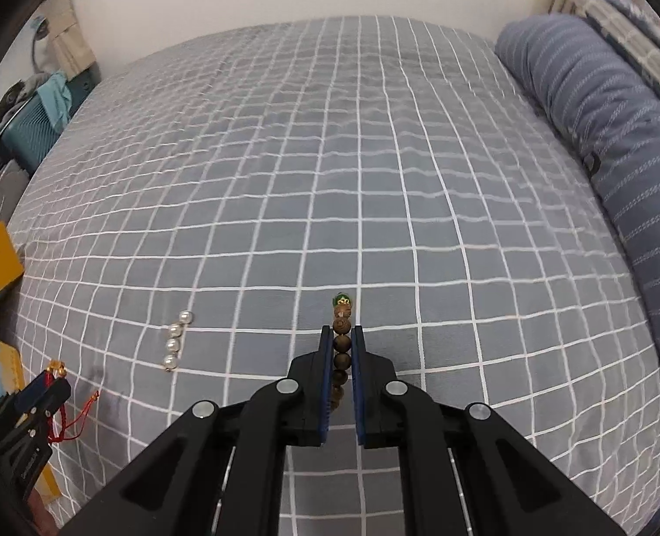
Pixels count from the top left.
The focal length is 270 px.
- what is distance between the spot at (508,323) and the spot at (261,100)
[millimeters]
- 482 mm
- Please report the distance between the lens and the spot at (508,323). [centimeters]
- 19.3 cm
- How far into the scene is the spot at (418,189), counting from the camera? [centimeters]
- 27.7 cm
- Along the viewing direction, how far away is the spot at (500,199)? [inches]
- 10.5 in
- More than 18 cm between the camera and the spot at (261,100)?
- Yes
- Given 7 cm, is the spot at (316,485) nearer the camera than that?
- No
